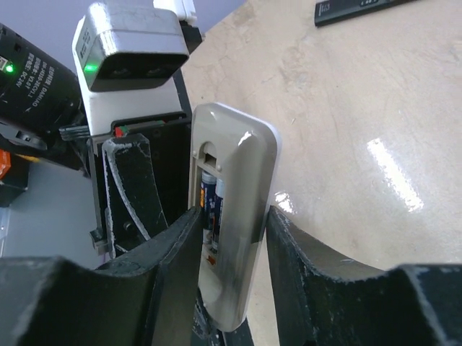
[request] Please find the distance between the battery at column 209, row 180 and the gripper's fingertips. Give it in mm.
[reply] 24
